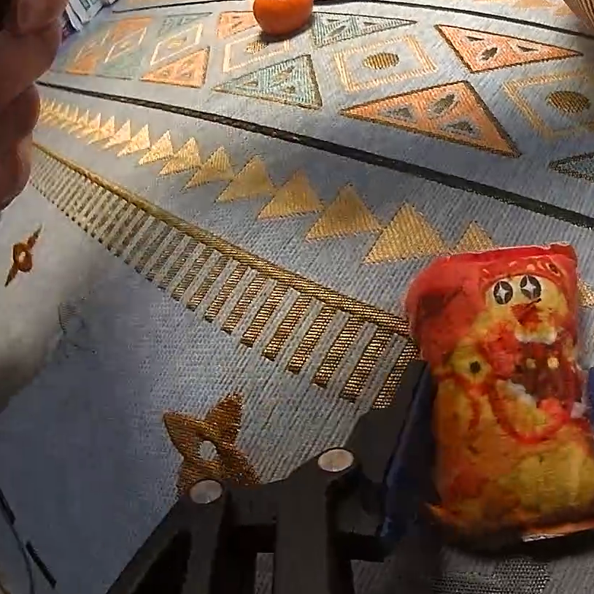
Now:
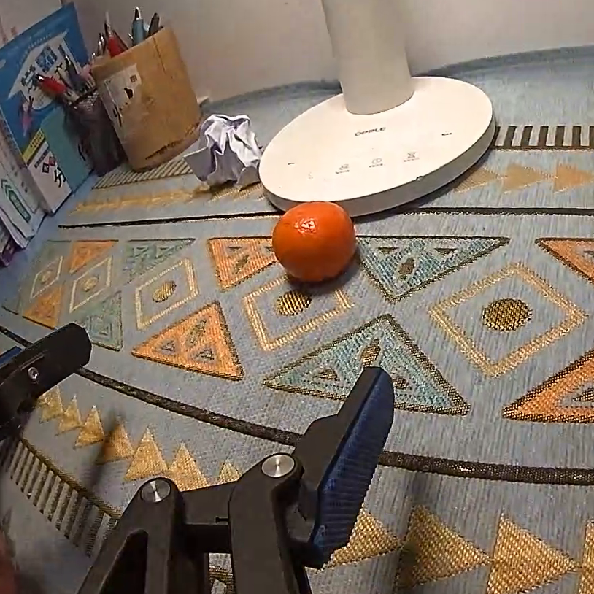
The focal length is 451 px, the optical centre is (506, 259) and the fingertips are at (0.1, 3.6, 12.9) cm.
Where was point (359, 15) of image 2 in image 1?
out of view
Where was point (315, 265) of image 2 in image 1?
[276, 21]
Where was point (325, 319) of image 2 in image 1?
[269, 55]
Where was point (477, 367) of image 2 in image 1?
[342, 85]
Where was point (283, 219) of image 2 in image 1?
out of view
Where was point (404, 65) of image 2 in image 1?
out of view
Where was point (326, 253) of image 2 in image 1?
[285, 14]
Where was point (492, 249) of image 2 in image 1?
[401, 26]
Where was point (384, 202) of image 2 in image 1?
out of view
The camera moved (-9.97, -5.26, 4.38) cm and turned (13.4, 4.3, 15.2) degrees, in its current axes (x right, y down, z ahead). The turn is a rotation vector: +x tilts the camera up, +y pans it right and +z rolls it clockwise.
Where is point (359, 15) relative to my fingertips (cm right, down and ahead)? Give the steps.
Same point in image 1: out of view, so can't triangulate
Estimated depth: about 24.0 cm
Right of the camera: about -9.1 cm
Down from the camera: about -15.2 cm
From the fingertips = (right, down, depth) - fingertips = (-9.1, -15.2, 24.0) - (0.1, 3.6, 12.9) = (-9.2, -18.8, 11.1) cm
Is that point where the fingertips would close? no
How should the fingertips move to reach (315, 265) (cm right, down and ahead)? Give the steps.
Same point in image 1: (276, 21)
Lens distortion: too large to triangulate
Estimated depth: about 18.6 cm
Right of the camera: about -8.4 cm
Down from the camera: about 0.2 cm
From the fingertips = (right, down, depth) - fingertips = (-8.4, 0.2, 18.6) - (0.1, 3.6, 12.9) = (-8.5, -3.4, 5.7) cm
Is that point where the fingertips would close? no
